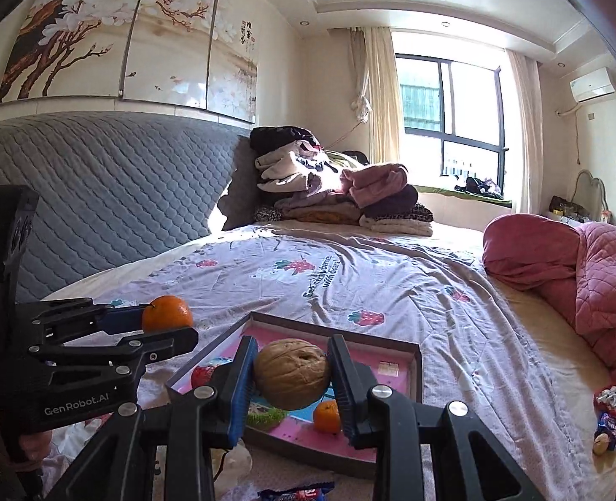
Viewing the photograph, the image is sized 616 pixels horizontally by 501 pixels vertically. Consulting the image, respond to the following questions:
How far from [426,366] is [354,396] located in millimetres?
354

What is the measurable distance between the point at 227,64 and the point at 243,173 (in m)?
0.884

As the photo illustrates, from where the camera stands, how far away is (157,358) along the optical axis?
121 millimetres

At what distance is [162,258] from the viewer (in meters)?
0.786

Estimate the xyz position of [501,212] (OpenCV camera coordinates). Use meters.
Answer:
(2.183, -0.483, 2.315)

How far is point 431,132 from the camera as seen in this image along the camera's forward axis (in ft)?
9.656

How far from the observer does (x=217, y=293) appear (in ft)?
1.876

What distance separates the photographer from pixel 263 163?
1488 mm

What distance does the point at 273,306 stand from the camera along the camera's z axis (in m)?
0.531

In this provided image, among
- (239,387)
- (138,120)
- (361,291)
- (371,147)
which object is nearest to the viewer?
(239,387)

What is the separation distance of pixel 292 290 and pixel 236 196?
0.901 metres

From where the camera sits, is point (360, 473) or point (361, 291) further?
point (361, 291)

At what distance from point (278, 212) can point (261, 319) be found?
107.2 cm

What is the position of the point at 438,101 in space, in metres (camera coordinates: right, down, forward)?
(1.784, -2.063, 2.791)

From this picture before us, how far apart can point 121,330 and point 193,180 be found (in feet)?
3.472

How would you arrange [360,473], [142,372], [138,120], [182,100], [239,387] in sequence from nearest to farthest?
[239,387] → [142,372] → [360,473] → [138,120] → [182,100]

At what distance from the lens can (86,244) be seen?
1.916 ft

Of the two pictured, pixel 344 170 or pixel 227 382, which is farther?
pixel 344 170

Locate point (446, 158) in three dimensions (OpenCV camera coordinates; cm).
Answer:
(186.1, -127.3, 298.5)

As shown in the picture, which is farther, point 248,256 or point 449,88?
point 449,88

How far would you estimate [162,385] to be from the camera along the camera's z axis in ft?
0.951

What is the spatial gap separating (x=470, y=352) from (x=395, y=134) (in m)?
2.503

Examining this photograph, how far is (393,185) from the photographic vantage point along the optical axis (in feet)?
3.962
